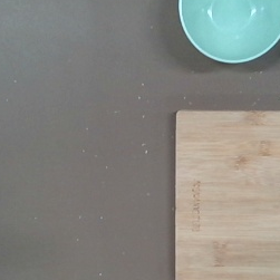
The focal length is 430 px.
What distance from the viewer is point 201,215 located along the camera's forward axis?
546 millimetres

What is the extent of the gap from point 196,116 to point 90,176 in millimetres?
160

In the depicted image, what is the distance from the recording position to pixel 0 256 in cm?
60.3

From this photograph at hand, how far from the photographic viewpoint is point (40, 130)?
0.571 m

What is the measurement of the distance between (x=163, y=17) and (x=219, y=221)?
0.262 meters

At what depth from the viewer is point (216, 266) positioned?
0.554 m

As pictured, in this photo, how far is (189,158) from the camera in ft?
1.764

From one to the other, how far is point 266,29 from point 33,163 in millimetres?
333

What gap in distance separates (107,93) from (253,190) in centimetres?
22.0

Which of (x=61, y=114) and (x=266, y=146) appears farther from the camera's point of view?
(x=61, y=114)

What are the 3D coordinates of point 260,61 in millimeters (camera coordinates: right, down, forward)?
(146, -94, 526)

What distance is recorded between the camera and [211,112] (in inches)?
20.78

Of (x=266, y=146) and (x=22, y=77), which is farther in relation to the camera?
(x=22, y=77)

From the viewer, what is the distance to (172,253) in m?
0.573

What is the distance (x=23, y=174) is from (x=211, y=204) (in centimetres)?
25.0

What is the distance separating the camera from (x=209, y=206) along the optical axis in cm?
54.3

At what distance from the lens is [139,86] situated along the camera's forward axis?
0.548 metres

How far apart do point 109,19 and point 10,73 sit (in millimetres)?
143

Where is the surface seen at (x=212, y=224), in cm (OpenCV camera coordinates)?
(9.4, 11.0, 54.6)

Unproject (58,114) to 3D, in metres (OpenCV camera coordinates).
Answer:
(-0.103, -0.031, 0.565)
